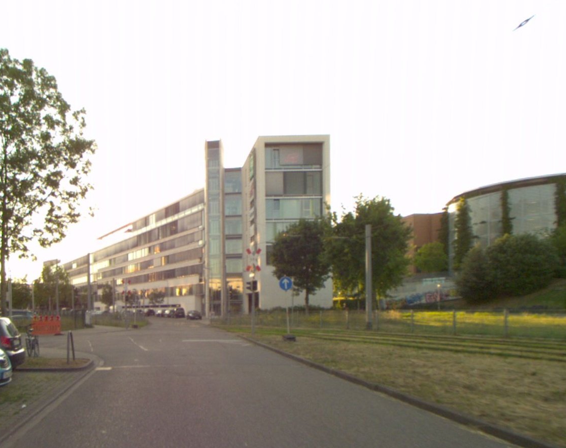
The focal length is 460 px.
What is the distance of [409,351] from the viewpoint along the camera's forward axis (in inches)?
638

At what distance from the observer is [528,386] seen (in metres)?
9.58

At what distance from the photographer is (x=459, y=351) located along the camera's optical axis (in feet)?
52.8

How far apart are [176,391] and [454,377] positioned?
19.5 ft

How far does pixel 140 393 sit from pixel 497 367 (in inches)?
321

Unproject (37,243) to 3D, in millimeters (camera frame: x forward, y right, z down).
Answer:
(12873, -7457, 425)

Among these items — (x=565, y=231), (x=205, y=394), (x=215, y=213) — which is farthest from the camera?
(x=565, y=231)

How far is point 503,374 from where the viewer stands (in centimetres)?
1080

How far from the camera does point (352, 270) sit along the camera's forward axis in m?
37.1

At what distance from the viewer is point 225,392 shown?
28.4ft

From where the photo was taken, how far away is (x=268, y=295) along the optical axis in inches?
2482

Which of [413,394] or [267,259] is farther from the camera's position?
[267,259]

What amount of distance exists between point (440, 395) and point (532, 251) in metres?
74.4

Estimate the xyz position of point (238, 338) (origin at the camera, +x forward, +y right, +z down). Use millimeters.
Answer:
(24028, -2397, 5922)

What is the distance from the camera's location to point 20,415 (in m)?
6.14

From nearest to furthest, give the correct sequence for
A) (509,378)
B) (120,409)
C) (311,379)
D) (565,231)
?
(120,409) → (509,378) → (311,379) → (565,231)

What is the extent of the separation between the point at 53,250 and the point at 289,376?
29.1 feet

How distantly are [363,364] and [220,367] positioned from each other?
3815 mm

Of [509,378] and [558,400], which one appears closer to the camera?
[558,400]

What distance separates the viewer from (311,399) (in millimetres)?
8483

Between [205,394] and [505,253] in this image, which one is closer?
[205,394]

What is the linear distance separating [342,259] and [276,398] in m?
29.0

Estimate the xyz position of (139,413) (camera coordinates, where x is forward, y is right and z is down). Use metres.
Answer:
(6.76, -2.28, 3.01)
